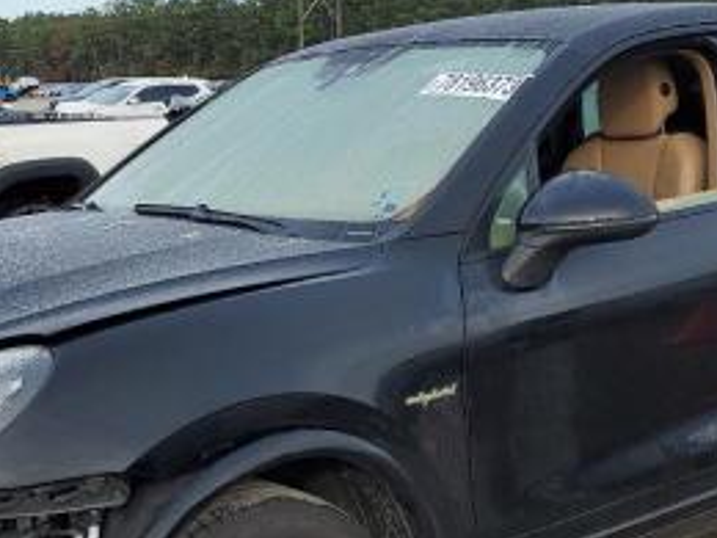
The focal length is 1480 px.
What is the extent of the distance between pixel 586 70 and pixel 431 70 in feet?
1.45

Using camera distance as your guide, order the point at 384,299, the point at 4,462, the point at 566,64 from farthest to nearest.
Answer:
the point at 566,64
the point at 384,299
the point at 4,462

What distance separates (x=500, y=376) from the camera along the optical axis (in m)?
3.44

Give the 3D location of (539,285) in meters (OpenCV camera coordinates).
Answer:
(0.43, 0.04, 3.52)

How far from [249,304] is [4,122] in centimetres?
754

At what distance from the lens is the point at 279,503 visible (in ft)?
9.92

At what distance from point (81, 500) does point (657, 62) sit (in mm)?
2281

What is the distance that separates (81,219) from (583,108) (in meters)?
1.40

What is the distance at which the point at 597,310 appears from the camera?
3.63 m

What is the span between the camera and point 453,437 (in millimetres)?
3355

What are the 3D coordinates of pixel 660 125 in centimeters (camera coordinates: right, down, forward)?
(87, -41, 430)

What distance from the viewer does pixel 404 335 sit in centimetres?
327

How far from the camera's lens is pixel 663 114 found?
14.1 ft

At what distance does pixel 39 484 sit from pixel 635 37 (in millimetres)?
2153

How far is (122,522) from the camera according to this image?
2.82 m

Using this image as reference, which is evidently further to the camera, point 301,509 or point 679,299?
point 679,299

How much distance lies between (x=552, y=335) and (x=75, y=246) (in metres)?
1.17

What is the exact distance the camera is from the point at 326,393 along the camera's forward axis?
10.2ft

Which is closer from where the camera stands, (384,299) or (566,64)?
(384,299)

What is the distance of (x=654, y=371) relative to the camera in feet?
12.4

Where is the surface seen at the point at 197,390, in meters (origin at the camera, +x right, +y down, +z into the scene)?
(-0.32, 0.24, 2.91)

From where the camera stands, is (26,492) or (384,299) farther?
(384,299)

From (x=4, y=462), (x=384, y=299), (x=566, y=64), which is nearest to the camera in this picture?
(x=4, y=462)
